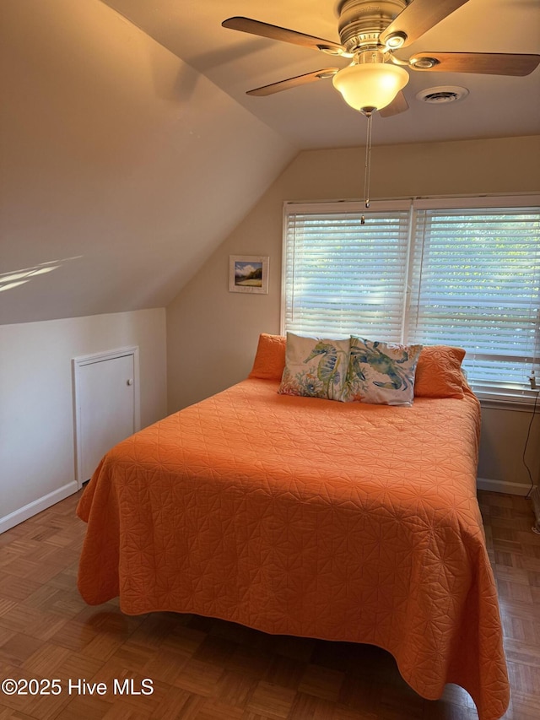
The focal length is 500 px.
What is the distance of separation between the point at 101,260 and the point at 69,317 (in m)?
0.48

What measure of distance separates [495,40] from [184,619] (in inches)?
101

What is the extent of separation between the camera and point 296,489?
171 centimetres

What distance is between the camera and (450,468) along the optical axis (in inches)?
72.3

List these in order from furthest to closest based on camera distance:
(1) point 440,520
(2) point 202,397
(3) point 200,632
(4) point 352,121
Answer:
(2) point 202,397 > (4) point 352,121 > (3) point 200,632 > (1) point 440,520

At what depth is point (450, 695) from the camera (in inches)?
67.9

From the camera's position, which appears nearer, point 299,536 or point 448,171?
point 299,536

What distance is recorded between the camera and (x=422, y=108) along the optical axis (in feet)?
8.50

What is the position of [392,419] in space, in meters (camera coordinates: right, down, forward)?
(0.62, 0.30, 2.51)

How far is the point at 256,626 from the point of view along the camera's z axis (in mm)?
1789

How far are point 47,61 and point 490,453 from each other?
3.22 metres

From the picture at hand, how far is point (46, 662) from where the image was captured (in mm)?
1803

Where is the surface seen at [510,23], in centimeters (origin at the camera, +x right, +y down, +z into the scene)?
(83, -117, 172)

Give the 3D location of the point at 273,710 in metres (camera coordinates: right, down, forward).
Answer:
(0.01, 1.15, 1.63)

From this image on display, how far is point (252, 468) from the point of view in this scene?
1811mm

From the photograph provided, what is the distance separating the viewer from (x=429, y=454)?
77.9 inches

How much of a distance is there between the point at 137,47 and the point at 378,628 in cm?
221

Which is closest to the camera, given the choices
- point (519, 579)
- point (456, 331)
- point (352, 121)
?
point (519, 579)

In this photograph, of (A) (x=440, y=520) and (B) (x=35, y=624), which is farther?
(B) (x=35, y=624)

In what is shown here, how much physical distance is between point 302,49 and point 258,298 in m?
1.99

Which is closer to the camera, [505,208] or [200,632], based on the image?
[200,632]

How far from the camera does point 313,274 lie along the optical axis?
3.63m

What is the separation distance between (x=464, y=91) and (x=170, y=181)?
1.52 metres
